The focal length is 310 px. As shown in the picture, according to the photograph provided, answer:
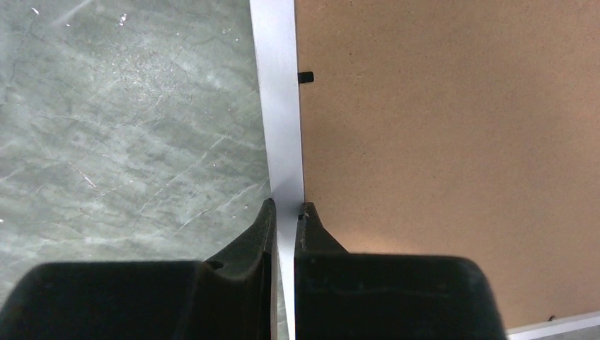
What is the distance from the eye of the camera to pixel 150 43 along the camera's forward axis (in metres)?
0.123

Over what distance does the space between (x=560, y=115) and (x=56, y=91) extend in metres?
0.247

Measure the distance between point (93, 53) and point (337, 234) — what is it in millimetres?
148

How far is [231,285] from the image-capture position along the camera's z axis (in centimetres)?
4.3

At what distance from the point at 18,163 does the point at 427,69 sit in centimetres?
19.4

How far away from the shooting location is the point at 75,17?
115 mm

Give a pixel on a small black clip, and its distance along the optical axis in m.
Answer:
(306, 76), 0.136 m

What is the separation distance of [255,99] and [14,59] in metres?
0.094

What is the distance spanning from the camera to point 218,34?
0.125 metres

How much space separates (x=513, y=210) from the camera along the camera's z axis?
0.645 feet

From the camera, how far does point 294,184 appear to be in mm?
156

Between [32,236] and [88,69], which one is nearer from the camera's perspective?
[88,69]

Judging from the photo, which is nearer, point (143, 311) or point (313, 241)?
point (143, 311)

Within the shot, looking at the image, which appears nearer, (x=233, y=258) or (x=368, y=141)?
(x=233, y=258)

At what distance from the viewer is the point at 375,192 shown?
17.3 cm

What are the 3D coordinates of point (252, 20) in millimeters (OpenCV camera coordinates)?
(-21, -58, 121)

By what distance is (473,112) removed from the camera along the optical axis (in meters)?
0.157

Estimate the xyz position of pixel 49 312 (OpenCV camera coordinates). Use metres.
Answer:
(-0.025, 0.014, 0.030)
